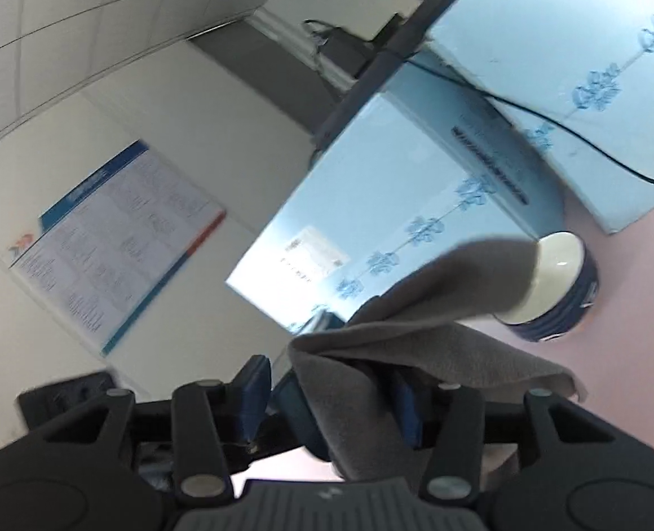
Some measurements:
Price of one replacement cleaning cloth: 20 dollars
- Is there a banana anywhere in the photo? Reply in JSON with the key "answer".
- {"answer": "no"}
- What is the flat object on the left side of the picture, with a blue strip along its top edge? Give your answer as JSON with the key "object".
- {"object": "wall poster"}
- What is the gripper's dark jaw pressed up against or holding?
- A grey cloth
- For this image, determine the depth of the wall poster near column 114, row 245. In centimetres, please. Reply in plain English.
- It's roughly 197 centimeters from the lens.
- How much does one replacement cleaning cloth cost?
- One replacement cleaning cloth costs 20 dollars.
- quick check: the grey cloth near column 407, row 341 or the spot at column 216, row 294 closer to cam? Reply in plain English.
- The grey cloth near column 407, row 341 is in front.
